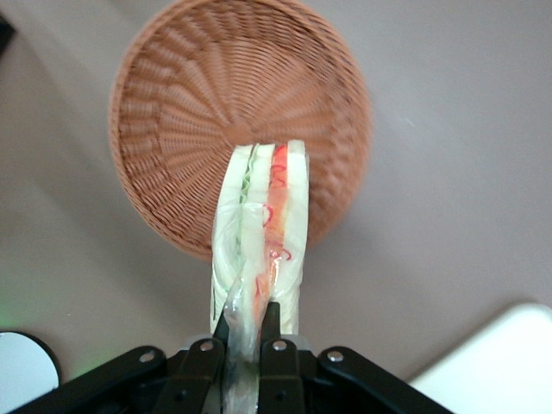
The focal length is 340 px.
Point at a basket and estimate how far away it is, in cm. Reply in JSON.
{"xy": [221, 75], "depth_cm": 39.1}
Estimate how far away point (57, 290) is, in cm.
51.3
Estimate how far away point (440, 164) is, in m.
0.379
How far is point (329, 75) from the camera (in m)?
0.353
